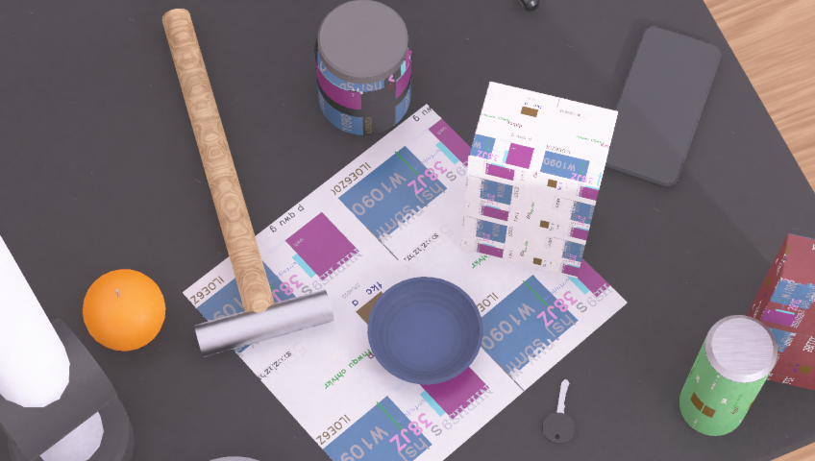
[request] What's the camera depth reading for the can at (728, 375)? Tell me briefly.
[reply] About 124 centimetres from the camera.
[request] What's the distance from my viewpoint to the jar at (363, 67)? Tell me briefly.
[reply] 138 centimetres, roughly.
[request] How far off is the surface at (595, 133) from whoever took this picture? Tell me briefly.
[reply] Approximately 127 centimetres.
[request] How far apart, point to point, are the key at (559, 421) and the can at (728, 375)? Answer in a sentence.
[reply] I'd say 17 centimetres.
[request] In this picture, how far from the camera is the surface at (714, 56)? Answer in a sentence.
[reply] It's about 149 centimetres away.
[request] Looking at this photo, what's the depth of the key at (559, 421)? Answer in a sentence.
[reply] It's 136 centimetres away.
